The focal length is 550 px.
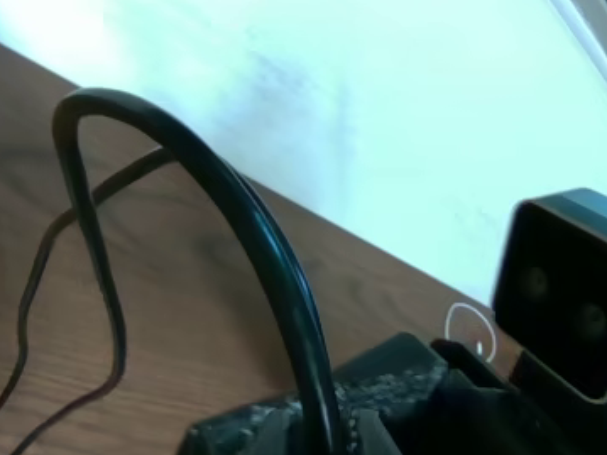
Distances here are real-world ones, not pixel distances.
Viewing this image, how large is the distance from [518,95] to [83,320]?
1.433 feet

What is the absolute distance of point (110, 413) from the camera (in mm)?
427

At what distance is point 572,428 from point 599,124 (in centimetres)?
48.7

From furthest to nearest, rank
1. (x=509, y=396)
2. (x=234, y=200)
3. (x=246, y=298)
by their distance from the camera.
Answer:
(x=246, y=298)
(x=509, y=396)
(x=234, y=200)

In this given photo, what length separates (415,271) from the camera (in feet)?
2.73

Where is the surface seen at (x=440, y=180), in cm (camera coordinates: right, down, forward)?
(16.1, -5.5, 64.0)

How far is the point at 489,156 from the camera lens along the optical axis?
60.1 centimetres

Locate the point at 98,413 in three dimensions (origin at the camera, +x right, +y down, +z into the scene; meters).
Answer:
(-0.157, 0.143, 0.420)

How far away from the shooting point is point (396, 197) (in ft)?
2.21

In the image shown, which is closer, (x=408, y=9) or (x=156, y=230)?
(x=408, y=9)

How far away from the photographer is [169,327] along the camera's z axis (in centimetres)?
49.3

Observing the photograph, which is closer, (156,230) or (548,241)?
(548,241)

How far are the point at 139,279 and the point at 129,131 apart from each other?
0.489 ft

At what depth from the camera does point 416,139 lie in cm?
57.7

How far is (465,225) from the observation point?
0.73 metres

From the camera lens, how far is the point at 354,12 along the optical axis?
0.44 m

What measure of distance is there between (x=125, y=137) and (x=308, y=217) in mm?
249

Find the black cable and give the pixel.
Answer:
(202,180)
